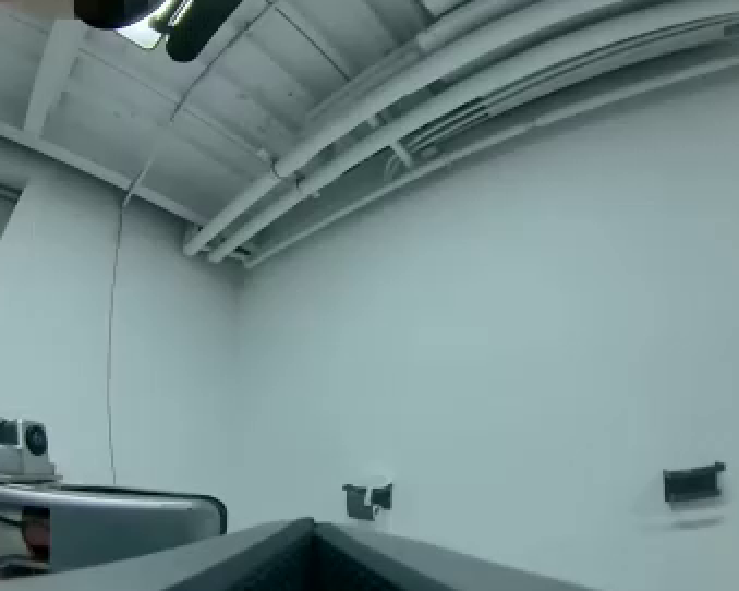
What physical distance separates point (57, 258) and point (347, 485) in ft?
6.165

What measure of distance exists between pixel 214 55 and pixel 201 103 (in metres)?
0.285

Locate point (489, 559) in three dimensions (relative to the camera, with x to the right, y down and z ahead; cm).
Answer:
(43.8, 85.5, 87.7)

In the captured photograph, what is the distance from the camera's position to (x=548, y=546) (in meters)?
0.809

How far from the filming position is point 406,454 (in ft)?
3.919

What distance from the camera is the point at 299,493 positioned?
1380 millimetres

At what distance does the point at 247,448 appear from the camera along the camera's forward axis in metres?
1.698

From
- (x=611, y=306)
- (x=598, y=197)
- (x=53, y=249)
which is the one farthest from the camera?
(x=53, y=249)

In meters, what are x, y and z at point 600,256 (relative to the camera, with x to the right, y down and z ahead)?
(0.813, -0.159, 1.084)

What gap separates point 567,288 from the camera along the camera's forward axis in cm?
111.3

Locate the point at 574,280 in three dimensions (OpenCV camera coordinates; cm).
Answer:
(72.3, -7.2, 111.1)

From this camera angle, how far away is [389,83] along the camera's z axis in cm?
124.2

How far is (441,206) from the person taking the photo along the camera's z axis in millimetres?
1549

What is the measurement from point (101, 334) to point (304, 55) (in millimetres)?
1732

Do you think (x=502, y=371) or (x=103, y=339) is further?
(x=103, y=339)

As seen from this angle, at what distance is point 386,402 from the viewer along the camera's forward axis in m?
1.333

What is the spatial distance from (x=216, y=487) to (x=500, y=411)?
1622 mm

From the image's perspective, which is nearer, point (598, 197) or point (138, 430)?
point (598, 197)

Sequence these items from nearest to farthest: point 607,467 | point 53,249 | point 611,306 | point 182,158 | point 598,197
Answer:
1. point 607,467
2. point 611,306
3. point 598,197
4. point 53,249
5. point 182,158

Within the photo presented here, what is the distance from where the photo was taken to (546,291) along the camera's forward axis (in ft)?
3.788

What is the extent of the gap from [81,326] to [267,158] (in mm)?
1295

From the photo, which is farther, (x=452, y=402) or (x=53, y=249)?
(x=53, y=249)

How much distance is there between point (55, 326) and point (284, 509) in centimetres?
152.6
